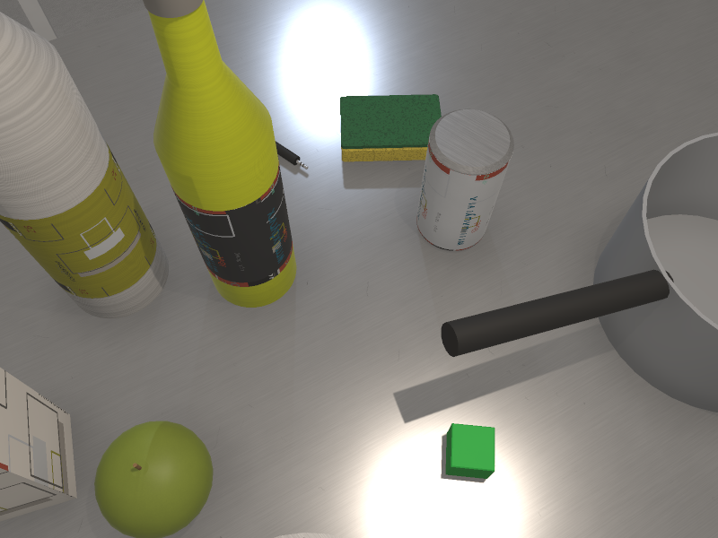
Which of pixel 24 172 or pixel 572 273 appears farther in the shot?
pixel 572 273

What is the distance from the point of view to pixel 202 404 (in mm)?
497

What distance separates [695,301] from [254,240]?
386mm

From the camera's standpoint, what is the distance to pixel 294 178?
1.991 ft

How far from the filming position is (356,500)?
1.516 ft

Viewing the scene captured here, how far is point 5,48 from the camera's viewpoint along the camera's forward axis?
0.32m

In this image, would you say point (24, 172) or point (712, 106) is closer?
point (24, 172)

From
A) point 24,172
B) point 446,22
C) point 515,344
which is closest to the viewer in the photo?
point 24,172

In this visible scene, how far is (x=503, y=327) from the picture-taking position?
38.1 cm

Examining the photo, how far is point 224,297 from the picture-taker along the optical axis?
1.766 feet

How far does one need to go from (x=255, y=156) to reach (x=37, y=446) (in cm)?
24.8

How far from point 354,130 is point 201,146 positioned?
263 millimetres

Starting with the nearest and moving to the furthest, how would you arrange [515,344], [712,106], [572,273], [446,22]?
[515,344]
[572,273]
[712,106]
[446,22]

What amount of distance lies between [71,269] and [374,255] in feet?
0.83

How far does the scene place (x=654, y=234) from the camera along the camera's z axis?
0.57 m

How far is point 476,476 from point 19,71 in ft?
1.32

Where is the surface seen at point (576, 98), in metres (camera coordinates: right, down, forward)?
(0.234, -0.184, 0.661)

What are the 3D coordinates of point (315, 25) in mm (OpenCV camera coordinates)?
(-51, -283, 714)

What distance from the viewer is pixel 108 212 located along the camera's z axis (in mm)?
432

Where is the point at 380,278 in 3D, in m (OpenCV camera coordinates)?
(0.020, 0.008, 0.554)

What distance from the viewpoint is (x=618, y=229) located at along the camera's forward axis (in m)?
0.52

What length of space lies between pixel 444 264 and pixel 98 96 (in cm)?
41.3
